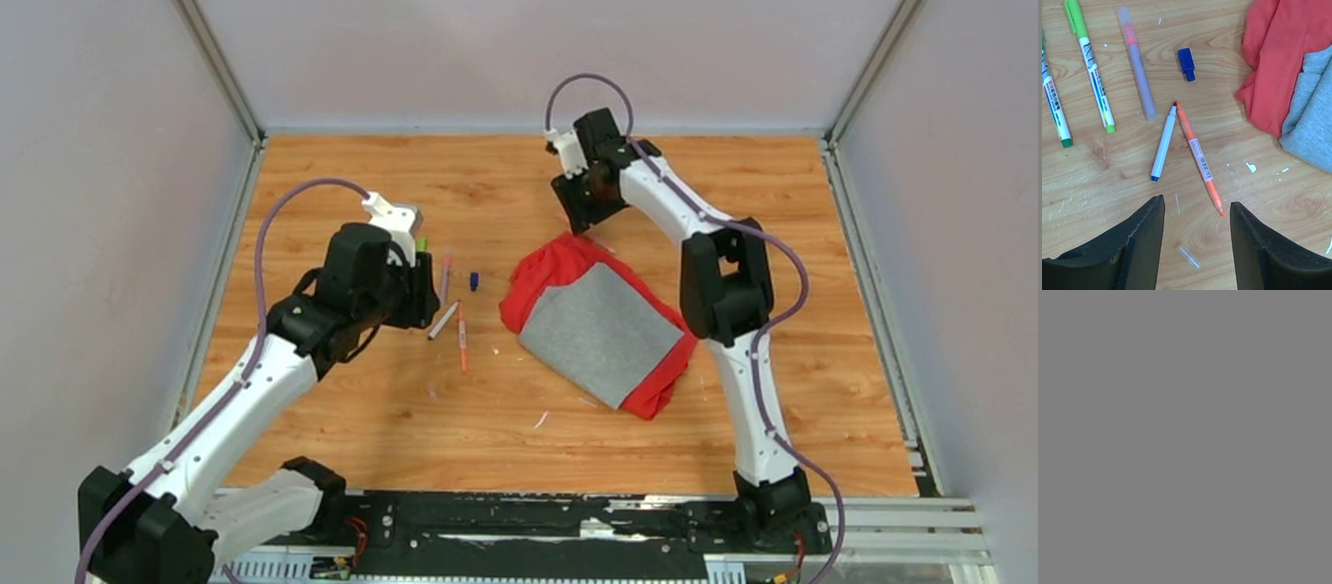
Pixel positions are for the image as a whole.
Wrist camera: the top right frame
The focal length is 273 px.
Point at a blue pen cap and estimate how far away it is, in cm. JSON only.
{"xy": [1187, 64], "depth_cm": 28.9}
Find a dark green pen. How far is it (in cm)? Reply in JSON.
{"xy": [1045, 83], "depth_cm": 26.6}
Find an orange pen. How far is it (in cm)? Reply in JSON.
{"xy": [1199, 156], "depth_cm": 29.4}
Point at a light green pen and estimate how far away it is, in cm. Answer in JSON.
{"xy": [1090, 66], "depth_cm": 27.4}
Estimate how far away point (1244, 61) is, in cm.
31.1
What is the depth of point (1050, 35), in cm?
27.6
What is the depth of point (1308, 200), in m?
0.325
